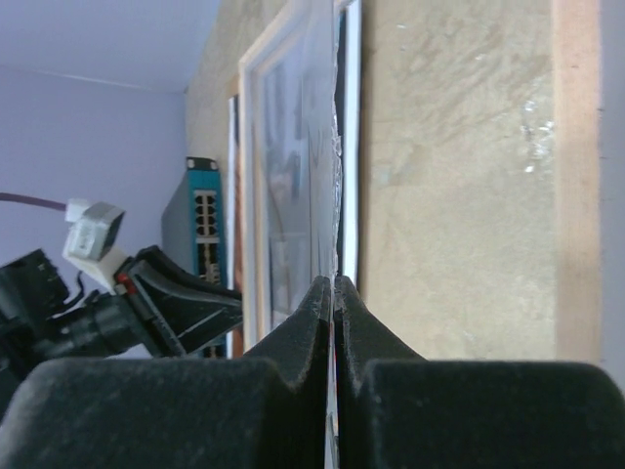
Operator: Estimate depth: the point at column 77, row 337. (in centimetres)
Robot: 38.2 cm
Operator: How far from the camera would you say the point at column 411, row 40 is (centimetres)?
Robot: 22.4 cm
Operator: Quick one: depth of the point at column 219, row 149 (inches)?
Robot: 23.5 in
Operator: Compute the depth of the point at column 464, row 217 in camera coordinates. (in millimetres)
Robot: 192 mm
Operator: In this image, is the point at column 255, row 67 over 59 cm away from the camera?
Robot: no
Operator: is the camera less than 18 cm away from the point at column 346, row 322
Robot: yes
